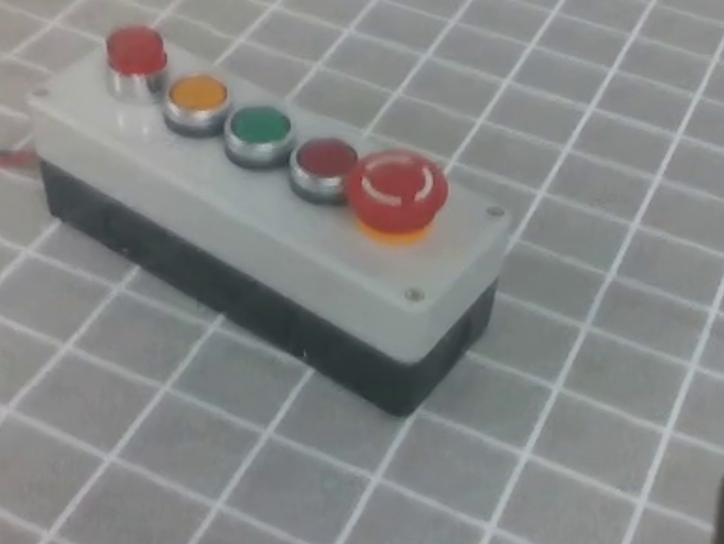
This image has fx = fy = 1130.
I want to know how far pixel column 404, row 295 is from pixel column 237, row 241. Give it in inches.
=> Just about 3.1 in.
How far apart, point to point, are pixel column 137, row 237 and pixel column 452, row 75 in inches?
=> Just about 8.7 in.
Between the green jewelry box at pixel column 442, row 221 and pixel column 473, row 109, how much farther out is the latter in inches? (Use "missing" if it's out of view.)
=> missing
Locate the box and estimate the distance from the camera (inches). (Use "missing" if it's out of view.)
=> column 265, row 242, 17.5 in
